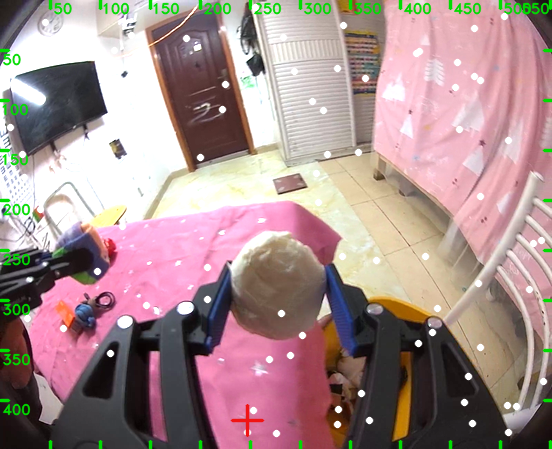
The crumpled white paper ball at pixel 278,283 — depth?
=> roughly 0.3 feet
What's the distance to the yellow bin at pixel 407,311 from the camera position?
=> roughly 0.8 feet
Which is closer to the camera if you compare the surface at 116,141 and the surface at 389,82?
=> the surface at 389,82
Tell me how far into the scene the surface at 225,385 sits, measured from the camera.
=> roughly 0.4 feet
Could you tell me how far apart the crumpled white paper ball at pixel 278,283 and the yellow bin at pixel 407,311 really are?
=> roughly 0.9 feet
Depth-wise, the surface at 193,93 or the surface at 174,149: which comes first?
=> the surface at 193,93
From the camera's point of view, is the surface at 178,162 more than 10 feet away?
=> nope
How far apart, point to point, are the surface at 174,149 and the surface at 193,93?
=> roughly 2.4 feet
